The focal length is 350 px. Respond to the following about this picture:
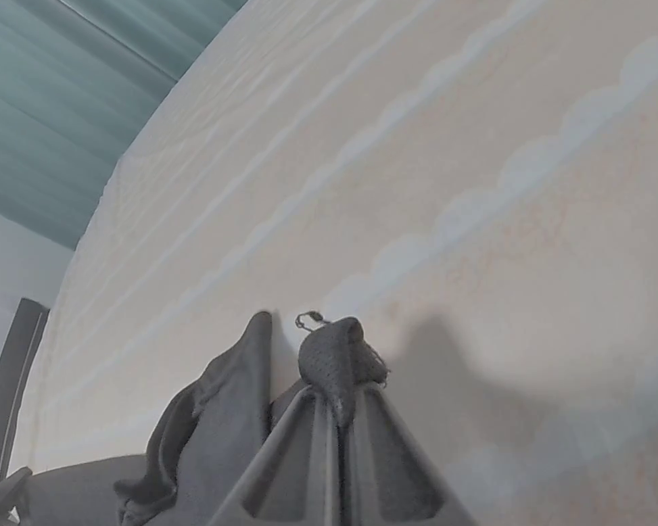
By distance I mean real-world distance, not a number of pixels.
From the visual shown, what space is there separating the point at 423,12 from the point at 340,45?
0.08 metres

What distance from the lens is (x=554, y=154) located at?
0.333 feet

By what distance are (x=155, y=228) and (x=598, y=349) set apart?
426 mm

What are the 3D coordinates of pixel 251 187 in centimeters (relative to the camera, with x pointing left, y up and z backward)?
(5.7, 5.4, -24.9)

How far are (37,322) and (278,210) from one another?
2.47 m

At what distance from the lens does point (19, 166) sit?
154.0cm

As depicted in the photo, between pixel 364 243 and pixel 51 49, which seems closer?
pixel 364 243

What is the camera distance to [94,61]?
1.19 m

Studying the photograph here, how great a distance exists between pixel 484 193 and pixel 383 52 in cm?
13.8

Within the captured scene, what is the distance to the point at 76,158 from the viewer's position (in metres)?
1.58

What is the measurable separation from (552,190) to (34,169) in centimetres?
234.1

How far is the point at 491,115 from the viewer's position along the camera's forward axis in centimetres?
12.5

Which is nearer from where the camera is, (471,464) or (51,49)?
(471,464)

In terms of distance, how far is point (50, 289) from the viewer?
198.0cm

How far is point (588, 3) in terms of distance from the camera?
10.2 cm

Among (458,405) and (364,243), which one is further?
(364,243)

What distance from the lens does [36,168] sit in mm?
1573

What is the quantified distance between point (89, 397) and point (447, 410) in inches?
16.29

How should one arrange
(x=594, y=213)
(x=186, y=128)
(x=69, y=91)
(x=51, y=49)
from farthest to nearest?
(x=69, y=91) → (x=51, y=49) → (x=186, y=128) → (x=594, y=213)

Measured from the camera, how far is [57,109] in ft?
4.38

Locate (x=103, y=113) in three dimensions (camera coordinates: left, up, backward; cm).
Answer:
(109.8, 68.5, -140.4)

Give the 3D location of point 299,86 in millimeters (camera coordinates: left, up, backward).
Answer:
(25, 145, -265)

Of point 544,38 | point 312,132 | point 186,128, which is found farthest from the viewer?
point 186,128
